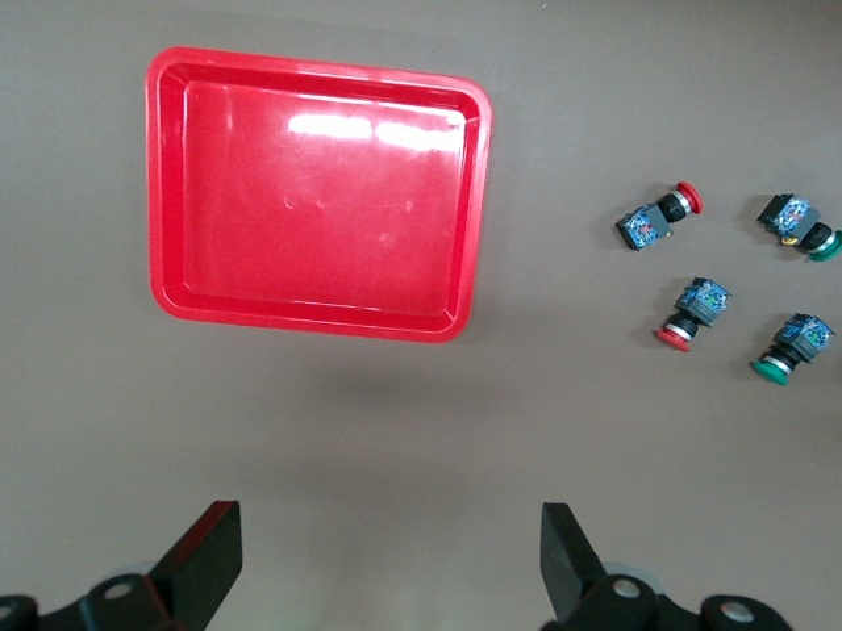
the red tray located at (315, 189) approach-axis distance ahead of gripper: 38.1 cm
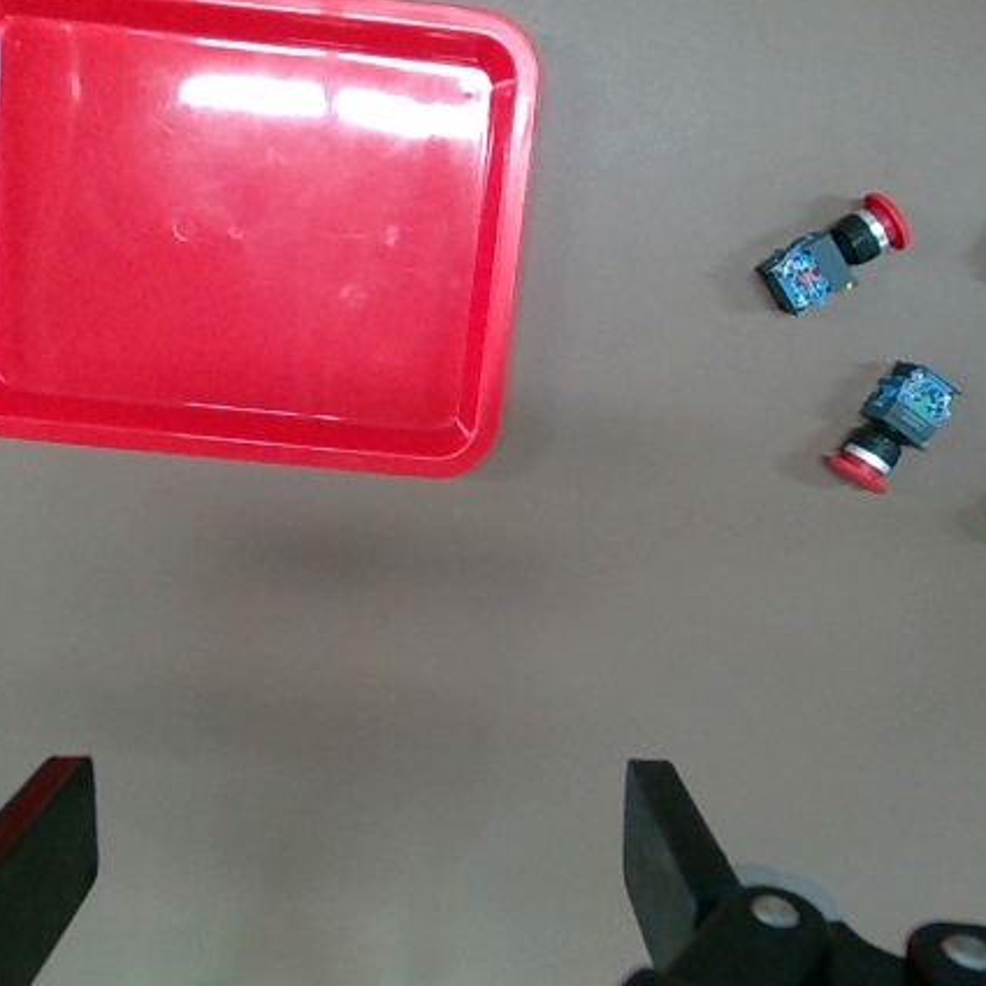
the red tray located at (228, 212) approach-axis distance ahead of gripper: 38.1 cm
